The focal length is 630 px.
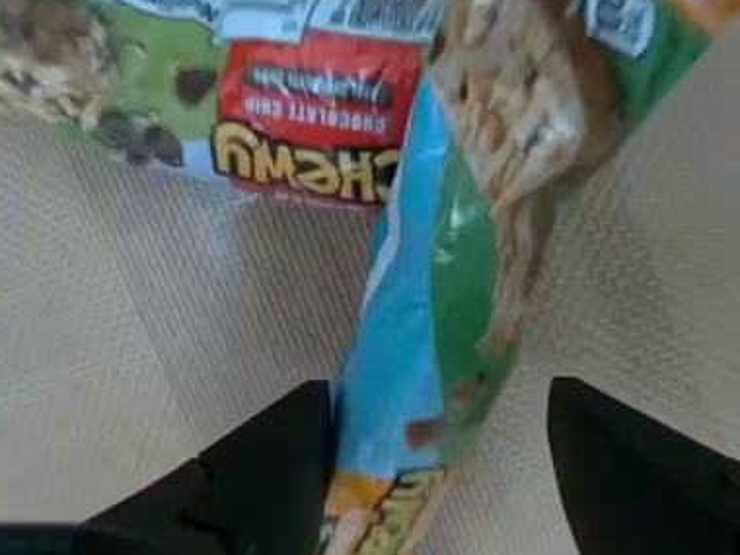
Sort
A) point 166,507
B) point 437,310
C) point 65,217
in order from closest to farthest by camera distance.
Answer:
point 166,507, point 437,310, point 65,217

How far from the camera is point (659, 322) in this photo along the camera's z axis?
11.6 centimetres

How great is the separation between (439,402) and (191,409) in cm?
6.7

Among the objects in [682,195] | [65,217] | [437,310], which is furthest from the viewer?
[65,217]

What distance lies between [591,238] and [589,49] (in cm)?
4.5

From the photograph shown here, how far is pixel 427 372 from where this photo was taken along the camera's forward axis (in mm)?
90

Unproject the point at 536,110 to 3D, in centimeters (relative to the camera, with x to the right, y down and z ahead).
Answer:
(2.1, -2.1, 7.8)

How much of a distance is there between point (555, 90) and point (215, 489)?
0.06m

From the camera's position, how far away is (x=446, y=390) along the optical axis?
92 mm

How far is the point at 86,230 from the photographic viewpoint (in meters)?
0.13

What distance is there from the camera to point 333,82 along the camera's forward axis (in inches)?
3.83

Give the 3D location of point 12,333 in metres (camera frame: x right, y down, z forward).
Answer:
(-0.079, 0.013, 0.140)

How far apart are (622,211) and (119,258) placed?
0.10m

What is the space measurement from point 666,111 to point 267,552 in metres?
0.10

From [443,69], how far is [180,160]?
0.168ft

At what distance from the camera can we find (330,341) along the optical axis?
0.13 m

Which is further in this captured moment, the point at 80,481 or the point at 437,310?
the point at 80,481

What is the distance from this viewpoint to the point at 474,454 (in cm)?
12.8

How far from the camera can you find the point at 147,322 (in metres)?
0.13

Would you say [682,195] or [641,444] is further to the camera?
[682,195]

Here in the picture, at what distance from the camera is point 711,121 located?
0.11 m

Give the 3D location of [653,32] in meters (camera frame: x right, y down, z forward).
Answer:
(0.035, -0.030, 0.078)

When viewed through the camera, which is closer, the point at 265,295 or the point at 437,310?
the point at 437,310
